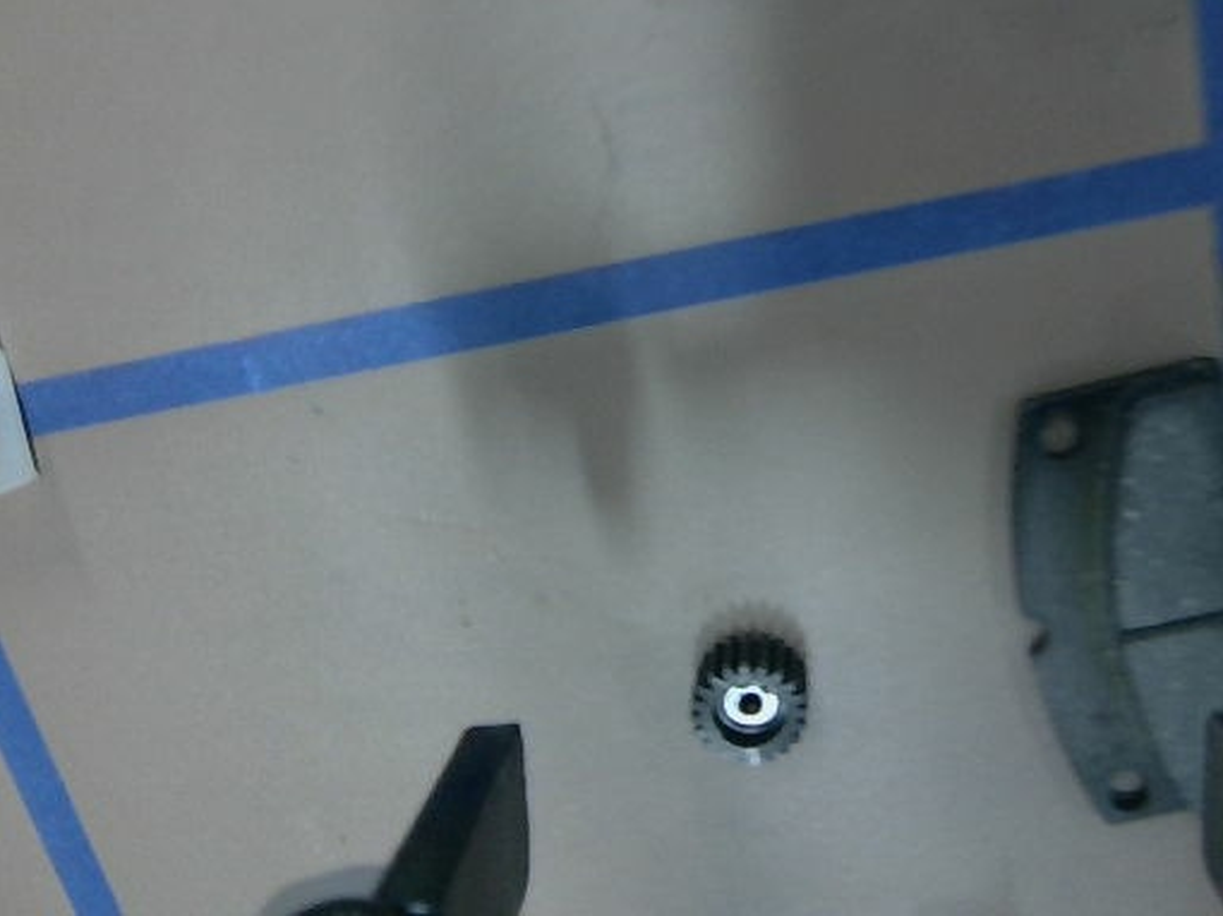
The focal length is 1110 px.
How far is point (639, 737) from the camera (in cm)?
21.5
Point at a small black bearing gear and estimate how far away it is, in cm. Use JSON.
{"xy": [751, 677], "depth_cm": 20.4}
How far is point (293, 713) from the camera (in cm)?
21.5
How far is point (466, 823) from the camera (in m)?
0.12
